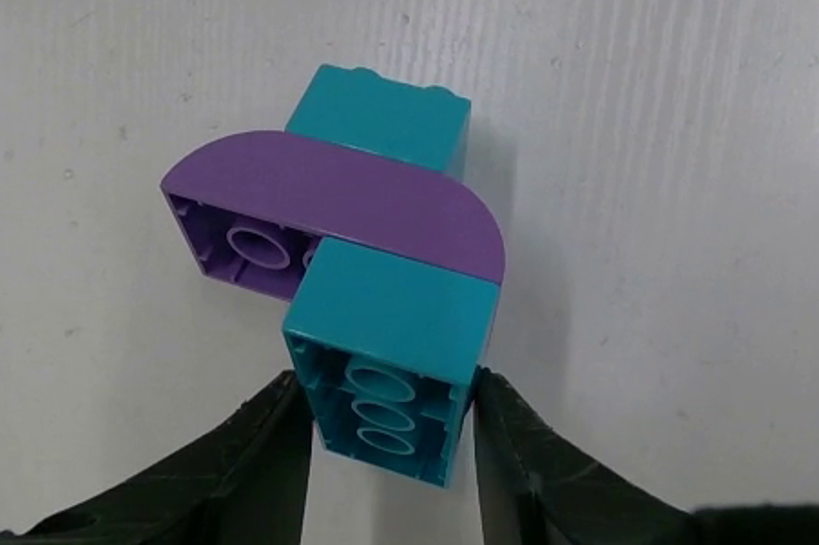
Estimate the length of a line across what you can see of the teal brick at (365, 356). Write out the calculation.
Real size ~ 3.0 cm
Endpoints: (285, 334), (472, 385)
Size in the image = sqrt((472 - 285)**2 + (385 - 334)**2) = 194 px
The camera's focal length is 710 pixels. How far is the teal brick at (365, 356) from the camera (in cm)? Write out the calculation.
Depth = focal length * real size / size in the image = 710 * 3.0 / 194 = 11.0 cm
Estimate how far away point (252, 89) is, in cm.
17.6
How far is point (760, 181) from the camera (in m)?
0.154
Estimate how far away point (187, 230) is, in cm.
13.2
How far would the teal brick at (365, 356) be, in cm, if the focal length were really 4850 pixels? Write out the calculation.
Depth = focal length * real size / size in the image = 4850 * 3.0 / 194 = 75.0 cm
